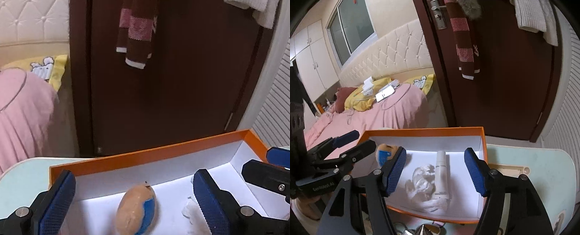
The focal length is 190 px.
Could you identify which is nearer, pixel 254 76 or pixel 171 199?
pixel 171 199

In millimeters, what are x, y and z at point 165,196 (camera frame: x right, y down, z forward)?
(24, 89, 204)

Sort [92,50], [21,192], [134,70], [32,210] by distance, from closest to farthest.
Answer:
[32,210] < [21,192] < [92,50] < [134,70]

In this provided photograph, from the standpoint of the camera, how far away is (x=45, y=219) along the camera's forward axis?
64mm

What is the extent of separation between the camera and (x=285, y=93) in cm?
62.7

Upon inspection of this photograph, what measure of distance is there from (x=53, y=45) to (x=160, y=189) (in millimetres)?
604

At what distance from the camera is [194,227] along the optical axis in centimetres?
17.4

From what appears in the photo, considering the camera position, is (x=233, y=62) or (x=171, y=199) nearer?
(x=171, y=199)

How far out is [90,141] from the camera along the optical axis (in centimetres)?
86.4

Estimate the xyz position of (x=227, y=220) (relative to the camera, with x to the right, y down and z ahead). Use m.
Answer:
(0.035, 0.043, 0.067)

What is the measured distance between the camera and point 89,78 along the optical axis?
68.4 cm

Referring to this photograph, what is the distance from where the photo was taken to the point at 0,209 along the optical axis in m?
0.150

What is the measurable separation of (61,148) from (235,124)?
0.800 m

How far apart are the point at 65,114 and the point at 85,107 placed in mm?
97

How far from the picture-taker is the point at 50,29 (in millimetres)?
550

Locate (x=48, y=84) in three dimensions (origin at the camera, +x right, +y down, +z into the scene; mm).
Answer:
(-288, -100, 521)

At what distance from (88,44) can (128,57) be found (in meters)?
0.164

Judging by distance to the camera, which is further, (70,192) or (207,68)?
(207,68)

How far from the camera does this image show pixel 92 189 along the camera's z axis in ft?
0.577

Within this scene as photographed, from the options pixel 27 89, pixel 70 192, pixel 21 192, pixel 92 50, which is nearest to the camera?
pixel 70 192

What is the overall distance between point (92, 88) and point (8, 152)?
0.450 m

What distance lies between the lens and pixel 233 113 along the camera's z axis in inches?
33.91

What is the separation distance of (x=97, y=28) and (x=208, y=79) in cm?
47.0
